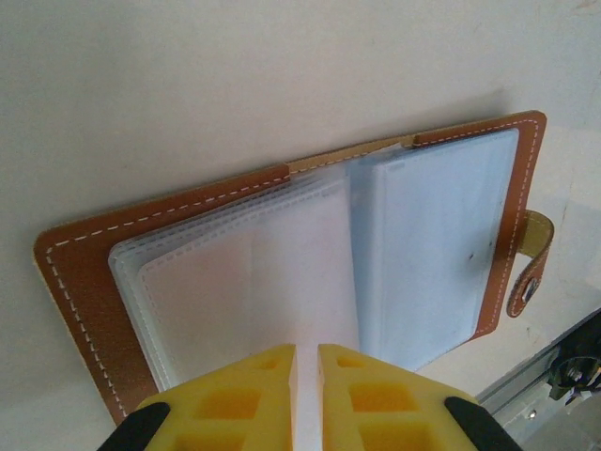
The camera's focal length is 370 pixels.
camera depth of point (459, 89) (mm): 123
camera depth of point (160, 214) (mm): 81
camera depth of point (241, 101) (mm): 86
